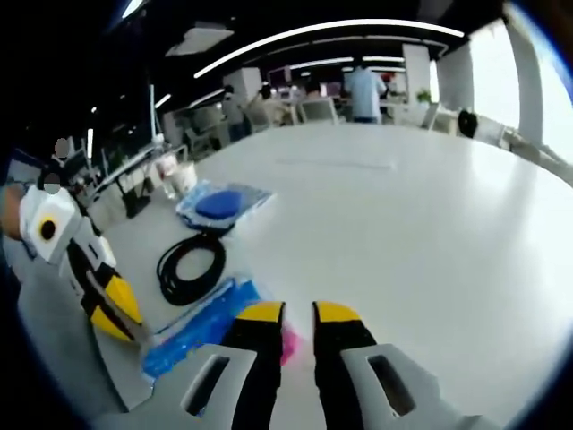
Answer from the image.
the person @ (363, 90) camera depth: 197.6 cm
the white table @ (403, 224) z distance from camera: 22.4 cm
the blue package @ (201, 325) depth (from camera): 11.7 cm
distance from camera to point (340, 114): 256.6 cm
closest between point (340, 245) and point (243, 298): point (243, 298)
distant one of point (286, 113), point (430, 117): point (286, 113)
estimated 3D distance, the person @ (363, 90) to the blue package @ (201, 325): 274.8 cm
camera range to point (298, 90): 298.5 cm
